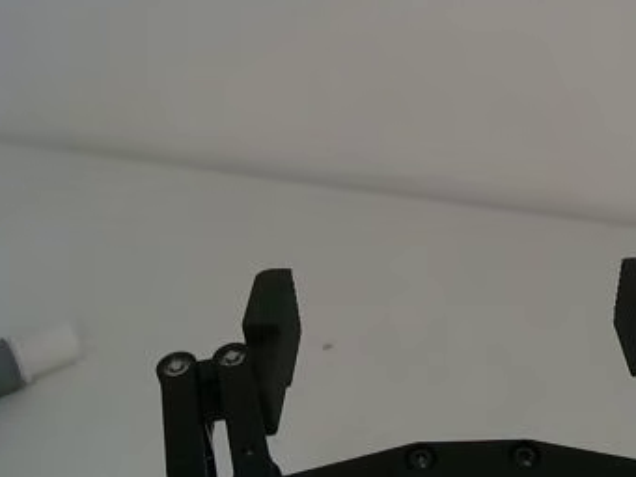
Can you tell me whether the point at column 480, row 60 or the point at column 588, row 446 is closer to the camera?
The point at column 588, row 446 is the nearer one.
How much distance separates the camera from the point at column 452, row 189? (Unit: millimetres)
Somewhere near 499 millimeters.
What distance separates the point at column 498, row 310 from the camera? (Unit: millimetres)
Around 392 millimeters.
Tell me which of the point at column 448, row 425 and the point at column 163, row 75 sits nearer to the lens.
The closer one is the point at column 448, row 425.
